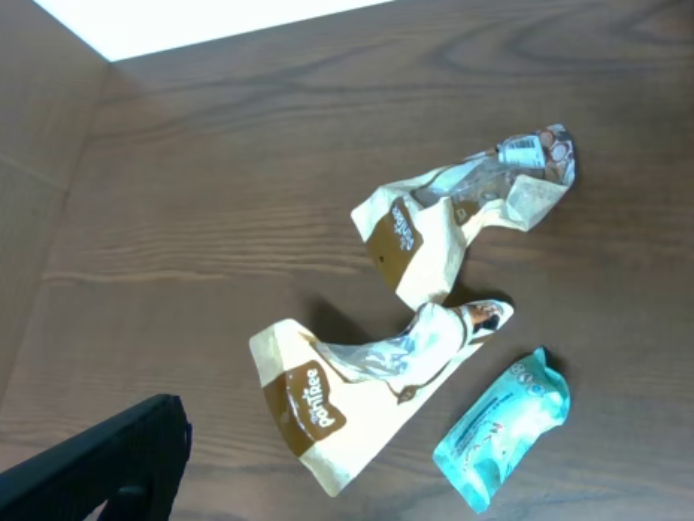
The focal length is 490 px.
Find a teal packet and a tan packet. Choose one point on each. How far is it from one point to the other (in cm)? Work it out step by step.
Teal packet: pixel (521, 408), depth ≈ 35.3 cm
Tan packet: pixel (421, 217), depth ≈ 42.0 cm
Offset in the image plane ≈ 16.1 cm
Depth offset = 42.0 - 35.3 = 6.7 cm
Straight-line distance = sqrt(offset in the image plane^2 + depth offset^2) = sqrt(16.1^2 + 6.7^2) = 17.4 cm
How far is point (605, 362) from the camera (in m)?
0.392
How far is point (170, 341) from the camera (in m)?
0.528
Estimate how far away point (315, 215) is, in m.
0.524
